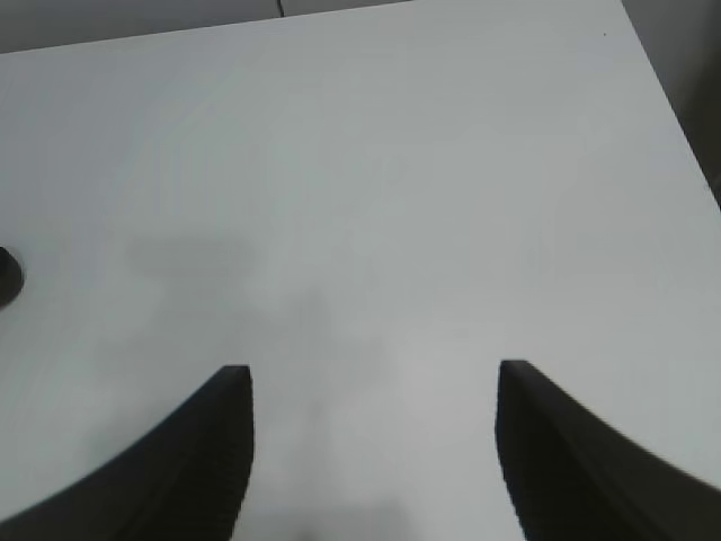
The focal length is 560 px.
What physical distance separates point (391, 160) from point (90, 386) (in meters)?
0.273

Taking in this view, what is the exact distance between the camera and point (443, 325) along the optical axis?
375mm

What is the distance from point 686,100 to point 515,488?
81.0 cm

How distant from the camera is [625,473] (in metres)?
0.075

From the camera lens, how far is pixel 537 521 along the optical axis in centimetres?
9.7

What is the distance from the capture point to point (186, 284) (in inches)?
16.15

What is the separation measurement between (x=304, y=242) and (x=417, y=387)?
0.139 m

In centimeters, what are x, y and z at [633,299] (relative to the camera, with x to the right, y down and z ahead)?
(17.9, 3.2, 37.3)

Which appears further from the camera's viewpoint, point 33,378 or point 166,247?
point 166,247

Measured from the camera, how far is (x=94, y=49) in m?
0.584

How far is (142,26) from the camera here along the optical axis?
60.7cm

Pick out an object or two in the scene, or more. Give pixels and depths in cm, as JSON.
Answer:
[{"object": "teacup", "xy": [7, 278], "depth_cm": 40.7}]

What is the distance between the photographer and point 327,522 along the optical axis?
1.025 ft

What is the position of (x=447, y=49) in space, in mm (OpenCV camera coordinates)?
(81, -188, 526)

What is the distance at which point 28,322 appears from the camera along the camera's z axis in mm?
401

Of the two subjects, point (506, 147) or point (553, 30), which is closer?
point (506, 147)

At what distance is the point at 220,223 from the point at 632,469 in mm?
395

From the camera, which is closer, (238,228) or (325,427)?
(325,427)
